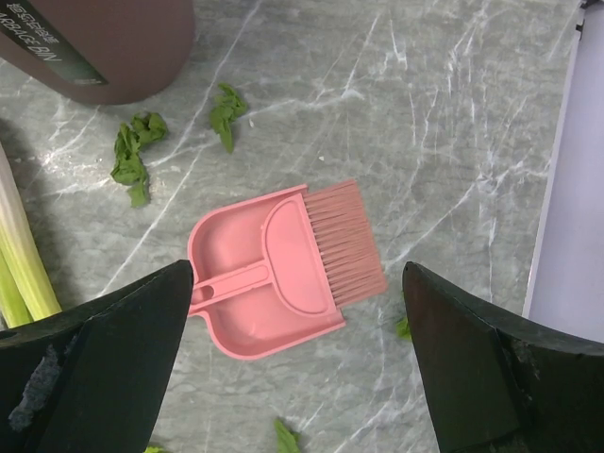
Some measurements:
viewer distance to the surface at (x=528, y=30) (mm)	424
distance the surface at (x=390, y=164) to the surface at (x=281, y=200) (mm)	121
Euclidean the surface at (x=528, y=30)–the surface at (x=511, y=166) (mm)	160
